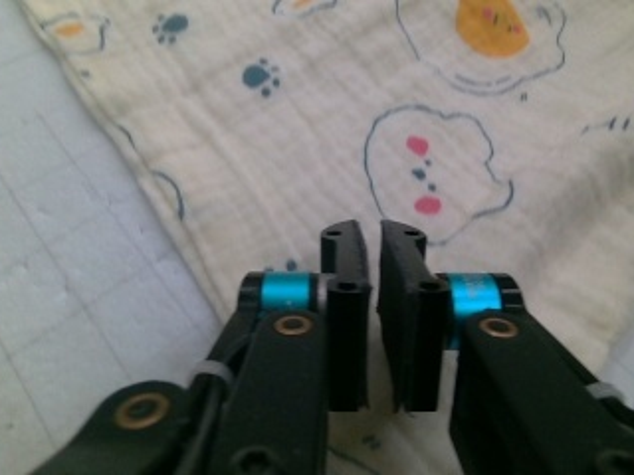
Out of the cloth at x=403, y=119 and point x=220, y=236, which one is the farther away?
The cloth at x=403, y=119.
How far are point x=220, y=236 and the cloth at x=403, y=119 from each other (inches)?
It comes to 3.0 inches.
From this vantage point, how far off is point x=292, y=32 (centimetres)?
Looks like 17.4 centimetres.
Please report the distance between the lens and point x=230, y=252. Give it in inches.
Depth: 4.9 inches.
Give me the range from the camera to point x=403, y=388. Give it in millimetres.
Roughly 81 millimetres from the viewpoint.
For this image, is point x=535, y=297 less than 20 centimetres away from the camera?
Yep.
